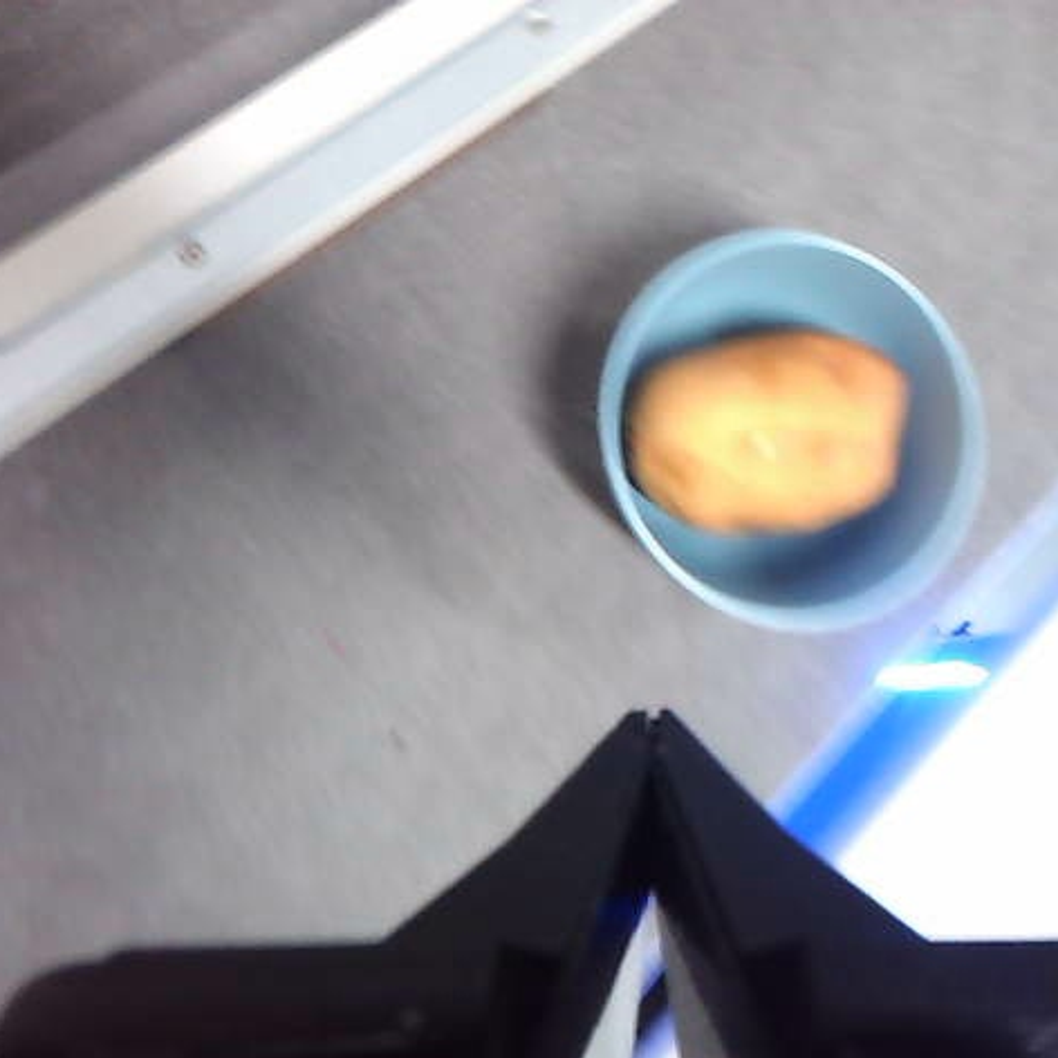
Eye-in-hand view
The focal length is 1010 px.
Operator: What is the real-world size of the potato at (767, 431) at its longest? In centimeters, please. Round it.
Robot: 9
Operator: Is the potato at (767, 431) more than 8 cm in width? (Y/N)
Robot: N
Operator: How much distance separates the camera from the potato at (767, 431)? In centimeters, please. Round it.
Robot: 30
